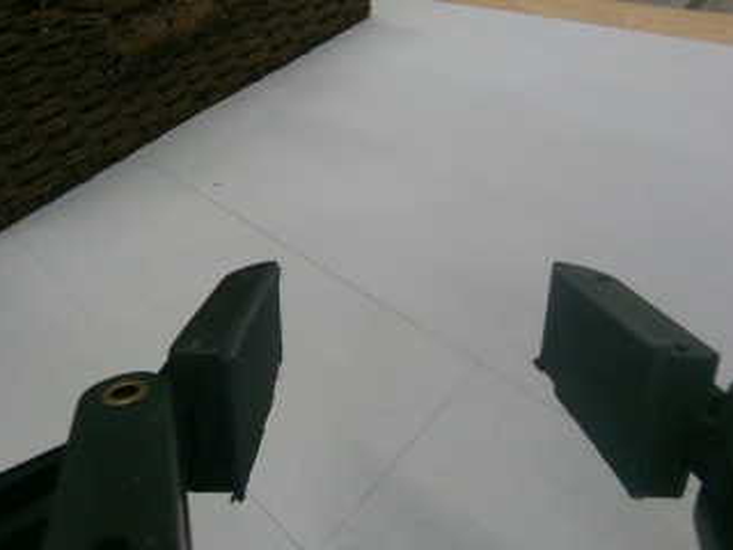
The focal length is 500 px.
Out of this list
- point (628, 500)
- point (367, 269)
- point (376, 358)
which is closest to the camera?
point (628, 500)

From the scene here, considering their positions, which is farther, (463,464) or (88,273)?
(88,273)

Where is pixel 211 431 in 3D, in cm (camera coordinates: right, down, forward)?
(-2.2, 2.3, 7.2)

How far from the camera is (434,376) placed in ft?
0.64

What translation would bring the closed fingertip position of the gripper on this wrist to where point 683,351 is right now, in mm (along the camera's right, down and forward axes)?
(36, 5, -42)

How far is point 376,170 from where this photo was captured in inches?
11.48

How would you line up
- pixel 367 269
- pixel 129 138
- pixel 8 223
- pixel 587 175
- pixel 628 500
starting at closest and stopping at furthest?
pixel 628 500
pixel 367 269
pixel 587 175
pixel 8 223
pixel 129 138

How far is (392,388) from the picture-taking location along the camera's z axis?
7.65 inches

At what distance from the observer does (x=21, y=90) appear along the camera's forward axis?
0.29 metres

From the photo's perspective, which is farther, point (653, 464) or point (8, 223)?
point (8, 223)

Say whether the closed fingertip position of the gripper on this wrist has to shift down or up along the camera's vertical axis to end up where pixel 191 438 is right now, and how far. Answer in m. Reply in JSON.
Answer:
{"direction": "down", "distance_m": 0.017}

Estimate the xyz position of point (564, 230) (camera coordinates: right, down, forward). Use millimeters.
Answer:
(94, -21, 237)

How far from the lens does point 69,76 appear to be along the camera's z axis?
302 millimetres

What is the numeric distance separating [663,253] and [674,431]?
0.572 feet

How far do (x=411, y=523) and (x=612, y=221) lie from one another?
0.17 meters

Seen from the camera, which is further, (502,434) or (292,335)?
(292,335)

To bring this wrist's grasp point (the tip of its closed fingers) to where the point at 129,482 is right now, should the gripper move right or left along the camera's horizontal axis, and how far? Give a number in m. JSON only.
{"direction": "left", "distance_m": 0.034}

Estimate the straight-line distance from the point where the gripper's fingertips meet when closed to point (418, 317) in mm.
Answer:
105

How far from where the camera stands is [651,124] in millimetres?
282

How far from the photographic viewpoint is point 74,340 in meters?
0.24

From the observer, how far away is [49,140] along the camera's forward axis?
30.9cm

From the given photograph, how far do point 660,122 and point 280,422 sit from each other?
0.26m

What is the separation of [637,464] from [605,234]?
0.18 m

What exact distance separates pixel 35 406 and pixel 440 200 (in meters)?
0.21

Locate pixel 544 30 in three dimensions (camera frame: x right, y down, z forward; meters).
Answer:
(0.136, -0.188, 0.380)

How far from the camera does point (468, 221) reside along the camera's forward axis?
9.89 inches

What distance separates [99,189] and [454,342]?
0.26m
